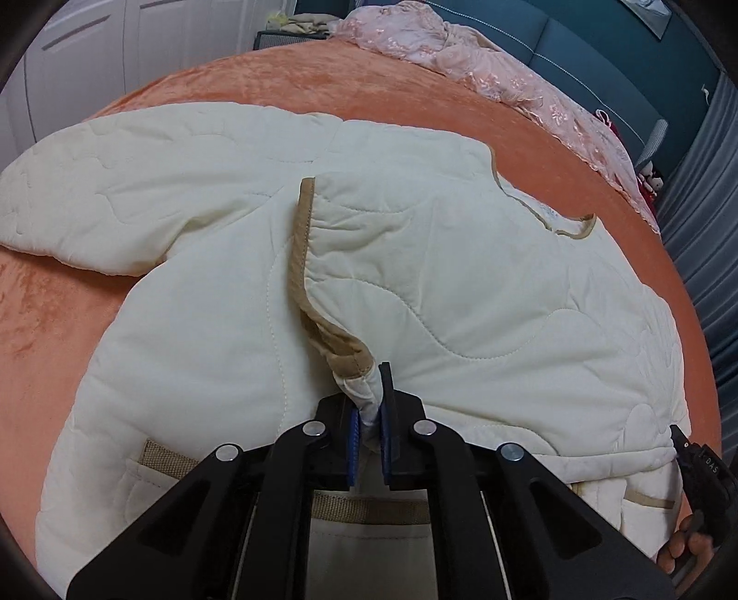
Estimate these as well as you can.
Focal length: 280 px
Which is the far one, the spot at pixel <182, 131> or the spot at pixel <126, 275>?
spot at pixel <182, 131>
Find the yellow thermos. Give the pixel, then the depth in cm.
no yellow thermos in view
What's the distance to the spot at pixel <199, 255> from the camera position? Measure in cm. Digits only.
11.3
Give the pixel coordinates of the cream quilted jacket.
<415, 277>
